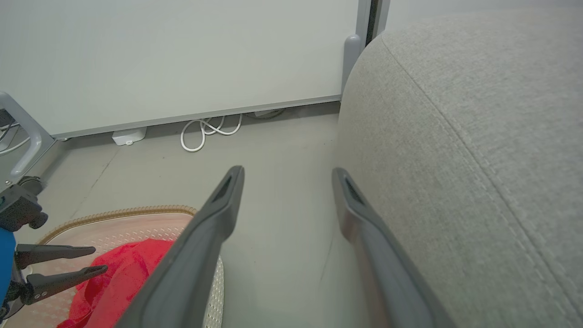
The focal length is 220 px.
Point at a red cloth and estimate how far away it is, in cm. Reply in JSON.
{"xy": [118, 273], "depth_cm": 32.9}
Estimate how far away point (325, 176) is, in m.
0.567
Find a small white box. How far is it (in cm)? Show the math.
Position in the image: (128, 136)
Opposite edges: (113, 139), (145, 135)
Size in the image = √((145 − 113)² + (139 − 135)²) = 32 px
Real size ≈ 9.9 cm
Depth = focal length × real size / size in the image = 220 × 9.9 / 32 = 68.1 cm
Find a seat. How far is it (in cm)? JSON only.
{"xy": [455, 136], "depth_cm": 14.9}
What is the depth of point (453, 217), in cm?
13.1
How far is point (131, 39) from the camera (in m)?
0.504
